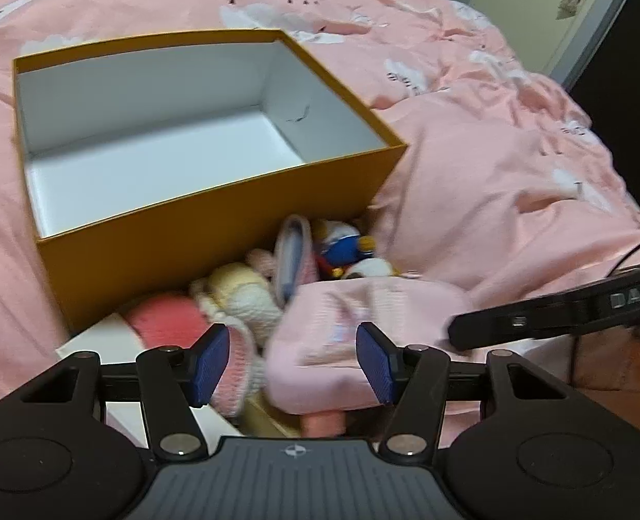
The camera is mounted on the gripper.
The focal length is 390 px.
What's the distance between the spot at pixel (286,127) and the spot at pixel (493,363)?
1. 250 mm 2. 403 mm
2. 403 mm

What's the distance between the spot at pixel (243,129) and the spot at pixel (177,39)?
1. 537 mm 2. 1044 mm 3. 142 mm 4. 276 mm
3. 142 mm

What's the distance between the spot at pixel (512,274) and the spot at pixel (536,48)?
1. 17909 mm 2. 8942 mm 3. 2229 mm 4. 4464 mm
3. 2229 mm

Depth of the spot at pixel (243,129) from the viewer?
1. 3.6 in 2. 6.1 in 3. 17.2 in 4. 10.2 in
3. 17.2 in

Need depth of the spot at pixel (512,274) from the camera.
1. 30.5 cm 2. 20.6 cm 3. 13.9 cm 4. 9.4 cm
1. 30.5 cm

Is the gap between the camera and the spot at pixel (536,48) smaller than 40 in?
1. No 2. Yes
1. No

